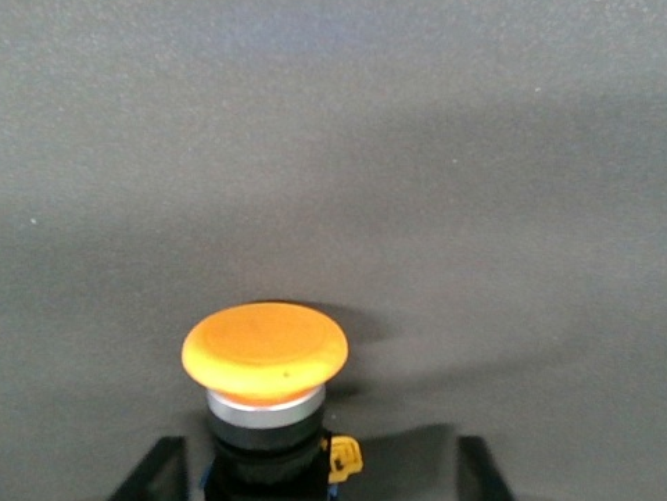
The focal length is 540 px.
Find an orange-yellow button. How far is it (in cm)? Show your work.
Location: (254, 353)
Edges: (182, 353), (347, 353)
Size in the image = 347 − 182 = 165 px
True size ≈ 4.0 cm
Depth = focal length × true size / size in the image = 540 × 4.0 / 165 = 13.1 cm
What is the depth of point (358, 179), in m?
0.140
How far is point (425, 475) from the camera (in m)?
0.168
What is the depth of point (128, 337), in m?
0.153
